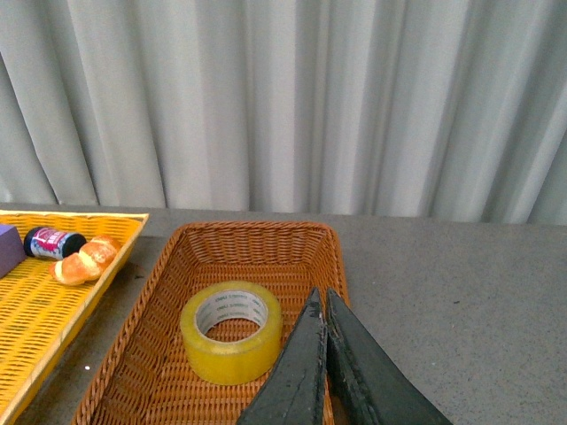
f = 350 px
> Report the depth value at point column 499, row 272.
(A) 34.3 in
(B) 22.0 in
(B) 22.0 in
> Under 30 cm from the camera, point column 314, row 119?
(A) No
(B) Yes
(A) No
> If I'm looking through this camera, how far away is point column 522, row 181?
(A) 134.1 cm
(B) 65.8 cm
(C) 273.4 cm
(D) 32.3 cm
(B) 65.8 cm
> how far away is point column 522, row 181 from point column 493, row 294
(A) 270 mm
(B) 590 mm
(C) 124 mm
(A) 270 mm
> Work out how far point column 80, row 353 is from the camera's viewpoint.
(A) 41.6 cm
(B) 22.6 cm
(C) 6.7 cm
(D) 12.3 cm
(A) 41.6 cm
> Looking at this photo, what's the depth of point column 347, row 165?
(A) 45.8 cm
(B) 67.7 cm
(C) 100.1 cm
(B) 67.7 cm
